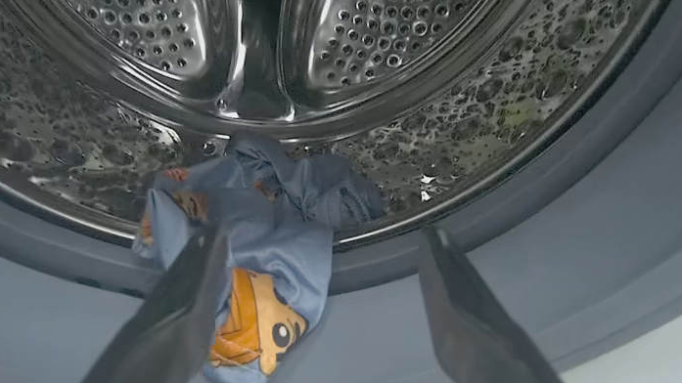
Question: Compute the depth of the grey gasket located at column 596, row 255 in camera coordinates.
Answer: 13.1cm.

Question: the depth at pixel column 629, row 310?
Answer: 12.3cm.

